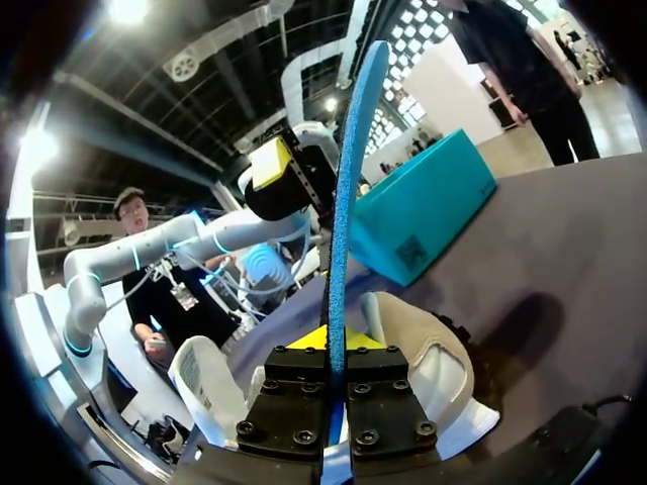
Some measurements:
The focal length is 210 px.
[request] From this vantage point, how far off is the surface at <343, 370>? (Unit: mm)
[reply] 80
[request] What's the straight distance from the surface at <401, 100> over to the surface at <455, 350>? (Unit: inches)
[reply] 297.0
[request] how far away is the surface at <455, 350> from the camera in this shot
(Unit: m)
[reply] 0.084
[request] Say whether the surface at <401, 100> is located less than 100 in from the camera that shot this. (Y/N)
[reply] N
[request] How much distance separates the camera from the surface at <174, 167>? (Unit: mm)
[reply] 4403
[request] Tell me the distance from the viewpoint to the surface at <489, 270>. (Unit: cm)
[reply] 20.5
